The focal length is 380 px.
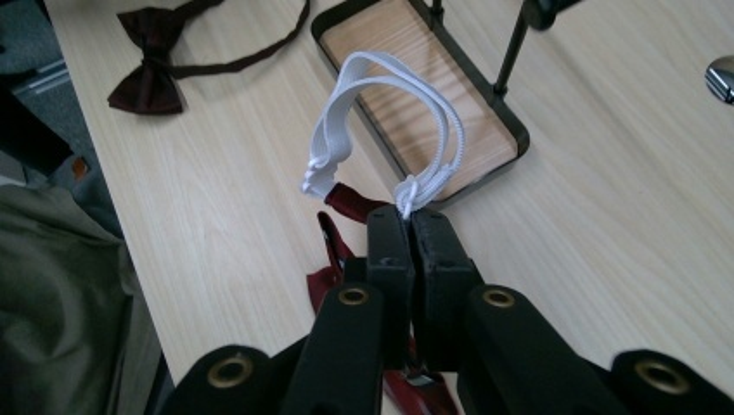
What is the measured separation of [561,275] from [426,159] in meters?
0.14

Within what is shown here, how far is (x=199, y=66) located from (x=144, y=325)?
249 mm

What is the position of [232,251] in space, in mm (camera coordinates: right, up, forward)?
(-110, -37, 310)

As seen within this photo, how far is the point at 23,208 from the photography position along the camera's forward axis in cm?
39.1

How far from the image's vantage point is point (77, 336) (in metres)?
0.33

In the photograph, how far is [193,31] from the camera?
37.3 cm

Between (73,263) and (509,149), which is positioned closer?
(509,149)

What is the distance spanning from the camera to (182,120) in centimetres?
34.7

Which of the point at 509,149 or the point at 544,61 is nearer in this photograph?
the point at 509,149

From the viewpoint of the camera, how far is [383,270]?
7.7cm

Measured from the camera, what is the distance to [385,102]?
1.060 feet

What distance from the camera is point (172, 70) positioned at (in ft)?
1.06

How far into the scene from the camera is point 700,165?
11.68 inches

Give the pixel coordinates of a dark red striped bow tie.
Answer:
(334, 234)

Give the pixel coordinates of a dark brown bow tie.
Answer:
(149,38)

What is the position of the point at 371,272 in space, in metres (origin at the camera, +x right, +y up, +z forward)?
(0.001, -0.013, 0.077)

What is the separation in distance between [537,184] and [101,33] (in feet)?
1.47

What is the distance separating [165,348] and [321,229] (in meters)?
0.15

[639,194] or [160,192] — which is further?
[160,192]

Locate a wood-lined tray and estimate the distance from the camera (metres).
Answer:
(521, 130), 0.288 metres
